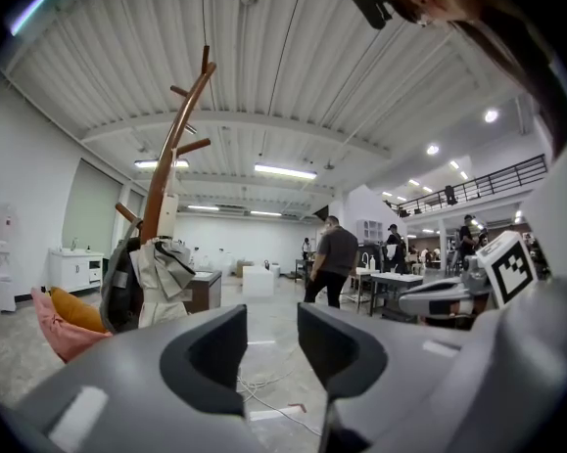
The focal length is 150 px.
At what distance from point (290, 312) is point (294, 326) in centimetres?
50.4

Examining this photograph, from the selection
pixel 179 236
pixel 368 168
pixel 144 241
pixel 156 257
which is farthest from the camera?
pixel 179 236

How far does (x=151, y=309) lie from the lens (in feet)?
0.49

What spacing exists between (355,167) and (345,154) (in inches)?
22.54

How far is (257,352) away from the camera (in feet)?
3.90

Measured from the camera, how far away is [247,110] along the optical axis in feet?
5.24

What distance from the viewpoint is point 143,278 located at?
15.8 cm

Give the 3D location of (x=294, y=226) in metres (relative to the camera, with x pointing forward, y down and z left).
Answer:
(5.307, -0.003, -0.390)

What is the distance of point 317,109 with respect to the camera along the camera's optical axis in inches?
62.55

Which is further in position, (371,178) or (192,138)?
(371,178)

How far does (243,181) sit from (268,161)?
0.93 m

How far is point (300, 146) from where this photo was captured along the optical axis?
92.44 inches

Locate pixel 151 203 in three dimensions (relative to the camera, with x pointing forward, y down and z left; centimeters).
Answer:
(21.2, -4.6, 24.1)

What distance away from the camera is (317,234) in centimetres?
549.5

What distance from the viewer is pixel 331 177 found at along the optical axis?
3355mm

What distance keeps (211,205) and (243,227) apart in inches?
50.69

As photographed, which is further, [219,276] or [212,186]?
[212,186]

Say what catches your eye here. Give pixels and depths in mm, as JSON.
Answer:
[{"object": "umbrella", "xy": [160, 278], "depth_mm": 166}, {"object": "stand", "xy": [166, 175], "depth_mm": 236}]
